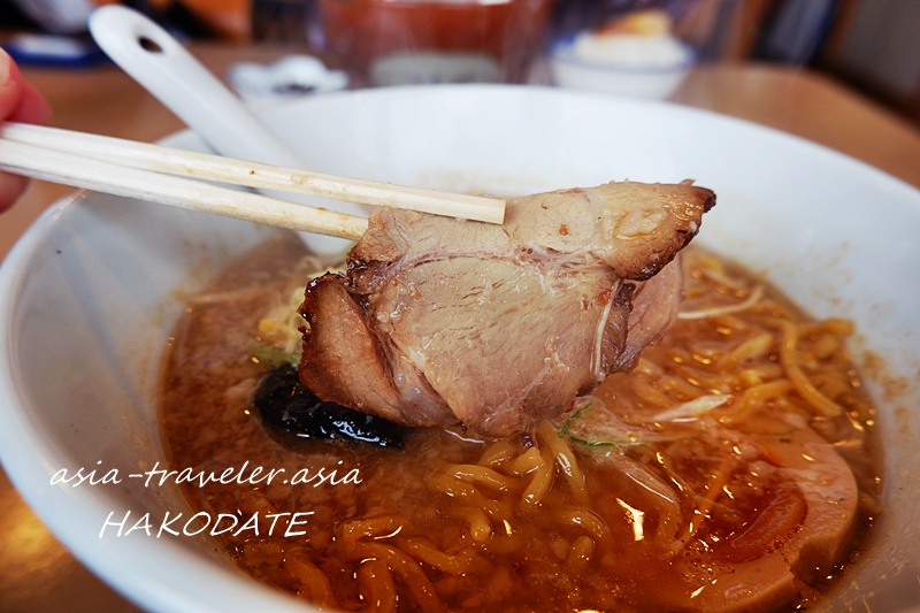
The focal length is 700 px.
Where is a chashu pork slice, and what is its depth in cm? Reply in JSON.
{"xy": [499, 306], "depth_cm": 14.6}
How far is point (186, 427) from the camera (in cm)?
16.9
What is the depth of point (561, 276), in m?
0.14
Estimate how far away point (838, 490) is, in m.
0.16
